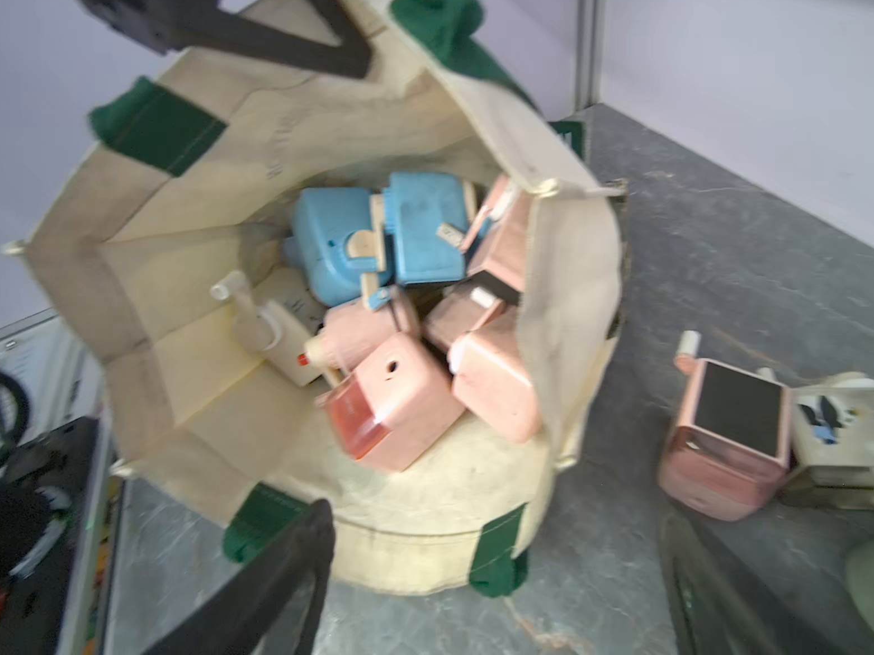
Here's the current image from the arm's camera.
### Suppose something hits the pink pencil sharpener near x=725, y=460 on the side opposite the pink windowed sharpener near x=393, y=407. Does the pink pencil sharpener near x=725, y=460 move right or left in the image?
left

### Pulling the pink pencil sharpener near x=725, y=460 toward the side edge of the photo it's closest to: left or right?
right

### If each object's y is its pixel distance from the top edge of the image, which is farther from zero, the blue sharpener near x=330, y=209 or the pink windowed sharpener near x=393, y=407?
the pink windowed sharpener

